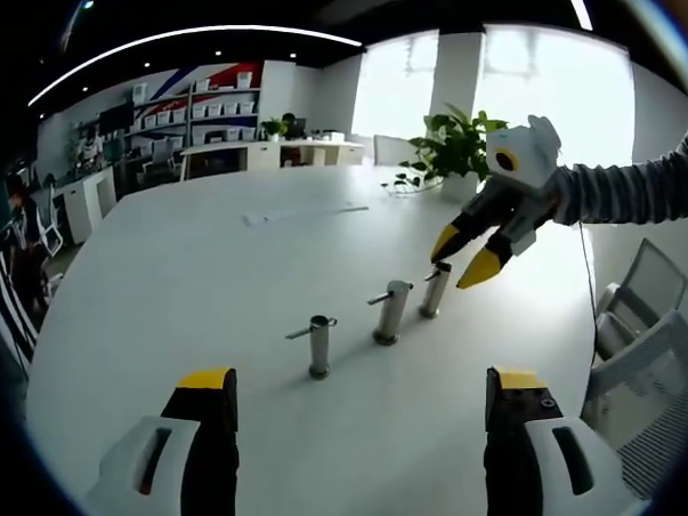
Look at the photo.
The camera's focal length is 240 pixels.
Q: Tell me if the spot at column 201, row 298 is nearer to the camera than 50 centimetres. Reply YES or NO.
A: YES.
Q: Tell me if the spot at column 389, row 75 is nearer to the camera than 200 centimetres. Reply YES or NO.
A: NO.
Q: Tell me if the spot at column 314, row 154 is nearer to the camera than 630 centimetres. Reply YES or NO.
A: YES.
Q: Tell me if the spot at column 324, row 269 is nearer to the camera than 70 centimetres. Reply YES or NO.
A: YES.
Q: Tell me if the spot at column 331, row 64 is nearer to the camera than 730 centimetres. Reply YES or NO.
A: YES.
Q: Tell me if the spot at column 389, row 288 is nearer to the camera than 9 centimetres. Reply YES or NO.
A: NO.
